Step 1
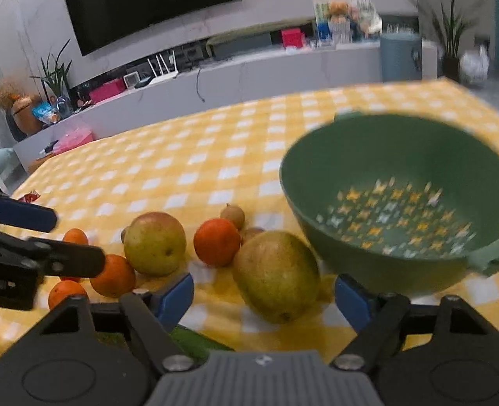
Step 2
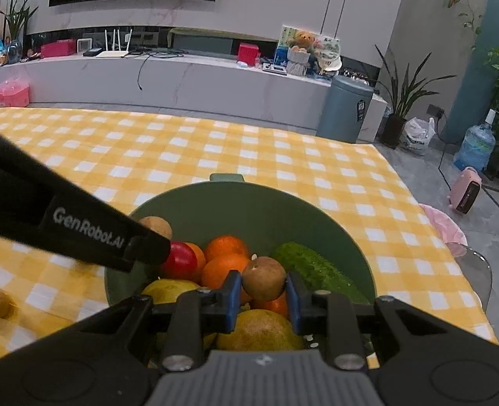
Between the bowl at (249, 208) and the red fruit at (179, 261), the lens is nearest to the red fruit.
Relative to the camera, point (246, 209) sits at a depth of 0.28 m.
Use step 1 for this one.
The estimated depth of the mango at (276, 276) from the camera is 0.18 m.
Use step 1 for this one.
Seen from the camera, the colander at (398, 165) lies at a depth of 0.28 m.
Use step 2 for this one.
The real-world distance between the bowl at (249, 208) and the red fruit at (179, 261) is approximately 0.09 m.
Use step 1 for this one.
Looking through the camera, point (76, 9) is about 1.47 m away.
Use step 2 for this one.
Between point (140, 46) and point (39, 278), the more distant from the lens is point (140, 46).
